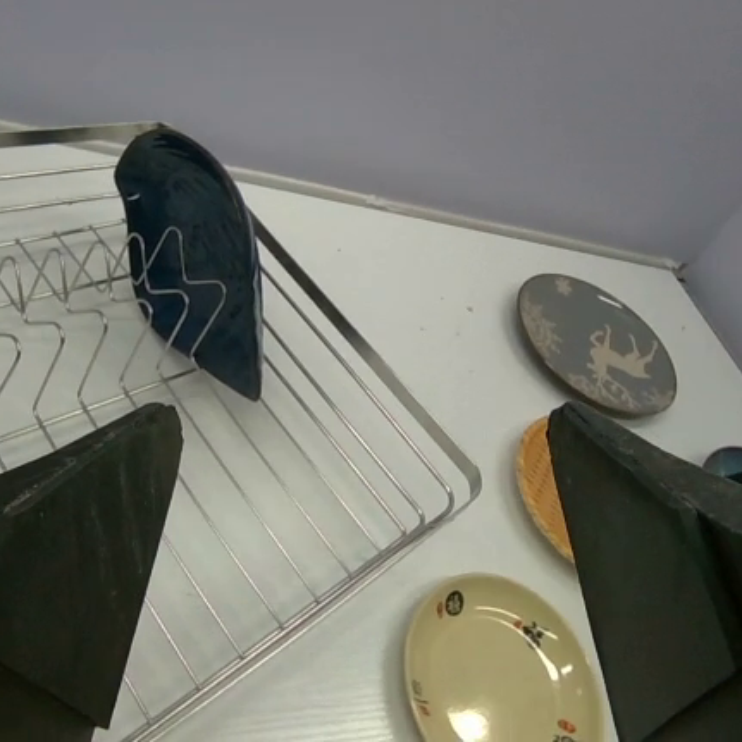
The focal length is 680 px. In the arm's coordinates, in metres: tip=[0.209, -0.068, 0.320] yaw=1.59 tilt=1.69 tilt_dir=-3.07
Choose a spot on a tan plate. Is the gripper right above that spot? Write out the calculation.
Tan plate: pixel (498, 672)
Going straight down, the gripper lands: below the image
Gap right in the image ≈ 0.217 m
Gap up in the image ≈ 0.082 m
Image right, in the arm's axes = (cos(yaw), sin(yaw)) = (cos(1.59), sin(1.59)) = (-0.019, 1.000)
Image up, in the arm's axes = (-sin(yaw), cos(yaw)) = (-1.000, -0.019)
Move = gap right * image right + gap up * image up = 0.217 * (-0.019, 1.000) + 0.082 * (-1.000, -0.019) = (-0.086, 0.215) m
Target = tip + move = (0.209, -0.068) + (-0.086, 0.215) = (0.123, 0.147) m
Distance to move = sqrt((-0.086)^2 + 0.215^2) = 0.232 m
Lined up (within 0.02 m)? 0.232 >= 0.02, so no
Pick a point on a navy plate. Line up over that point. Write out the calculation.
Navy plate: pixel (188, 217)
Going straight down, the gripper lands: below the image
Gap right in the image ≈ -0.071 m
Gap up in the image ≈ 0.320 m
Image right, in the arm's axes = (cos(yaw), sin(yaw)) = (cos(1.59), sin(1.59)) = (-0.019, 1.000)
Image up, in the arm's axes = (-sin(yaw), cos(yaw)) = (-1.000, -0.019)
Move = gap right * image right + gap up * image up = -0.071 * (-0.019, 1.000) + 0.320 * (-1.000, -0.019) = (-0.319, -0.077) m
Target = tip + move = (0.209, -0.068) + (-0.319, -0.077) = (-0.110, -0.145) m
Distance to move = sqrt((-0.319)^2 + (-0.077)^2) = 0.328 m
Already lined up (within 0.02 m)? 0.328 >= 0.02, so no
